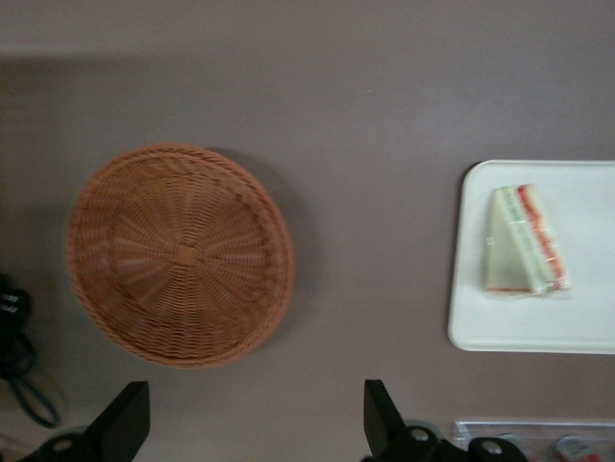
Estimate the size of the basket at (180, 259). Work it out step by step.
True size ≈ 28.8 cm
Opposite edges: (67, 256), (292, 256)
Size in pixels = 292 − 67 = 225 px
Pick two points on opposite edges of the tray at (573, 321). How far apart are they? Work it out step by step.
True size ≈ 26.8 cm
Opposite edges: (531, 351), (534, 160)
Size in pixels = √((534 − 531)² + (351 − 160)²) = 191 px
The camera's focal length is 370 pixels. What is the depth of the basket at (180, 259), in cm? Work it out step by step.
Distance = focal length × true size / size in pixels = 370 × 28.8 / 225 = 47.4 cm
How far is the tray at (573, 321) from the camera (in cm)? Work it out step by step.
Distance = focal length × true size / size in pixels = 370 × 26.8 / 191 = 51.9 cm
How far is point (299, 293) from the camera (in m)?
0.526
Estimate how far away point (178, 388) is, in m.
0.567
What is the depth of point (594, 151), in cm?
47.2
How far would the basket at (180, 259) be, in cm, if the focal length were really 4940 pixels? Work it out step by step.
Distance = focal length × true size / size in pixels = 4940 × 28.8 / 225 = 632.3 cm
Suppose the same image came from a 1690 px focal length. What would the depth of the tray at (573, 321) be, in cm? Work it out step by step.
Distance = focal length × true size / size in pixels = 1690 × 26.8 / 191 = 237.1 cm
